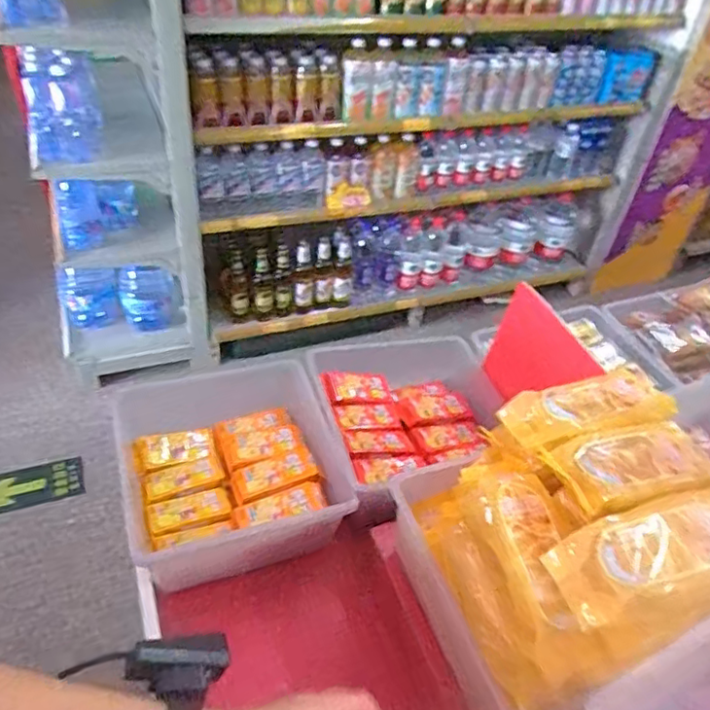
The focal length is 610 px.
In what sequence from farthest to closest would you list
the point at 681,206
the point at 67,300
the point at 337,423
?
the point at 681,206 > the point at 67,300 > the point at 337,423

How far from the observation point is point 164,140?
5.418 ft

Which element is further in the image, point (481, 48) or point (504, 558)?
point (481, 48)

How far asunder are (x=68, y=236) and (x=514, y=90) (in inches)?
55.83

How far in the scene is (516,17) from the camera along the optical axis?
173.6 centimetres

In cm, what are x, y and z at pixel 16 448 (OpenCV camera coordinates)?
(-106.2, 29.4, 189.6)

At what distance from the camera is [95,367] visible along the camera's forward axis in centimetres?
205.3

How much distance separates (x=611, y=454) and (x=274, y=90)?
1.397 meters

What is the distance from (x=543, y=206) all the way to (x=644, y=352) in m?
1.352

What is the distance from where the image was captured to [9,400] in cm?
202.8

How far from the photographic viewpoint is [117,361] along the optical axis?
204.4 cm

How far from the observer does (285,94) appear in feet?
5.447

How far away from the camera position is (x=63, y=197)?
1670mm

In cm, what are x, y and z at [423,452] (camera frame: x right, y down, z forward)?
(10.8, 15.5, 95.7)

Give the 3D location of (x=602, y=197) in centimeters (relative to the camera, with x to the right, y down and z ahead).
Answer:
(96.2, -61.1, 235.2)

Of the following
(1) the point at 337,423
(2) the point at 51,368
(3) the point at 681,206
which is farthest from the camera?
(3) the point at 681,206

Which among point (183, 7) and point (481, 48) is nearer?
point (183, 7)

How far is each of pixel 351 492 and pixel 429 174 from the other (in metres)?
1.453

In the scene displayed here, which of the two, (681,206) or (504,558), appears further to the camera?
(681,206)

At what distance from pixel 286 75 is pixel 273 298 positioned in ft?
2.445

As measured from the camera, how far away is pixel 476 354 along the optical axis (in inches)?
44.01

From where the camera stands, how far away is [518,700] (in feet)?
1.883

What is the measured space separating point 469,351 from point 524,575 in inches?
21.97
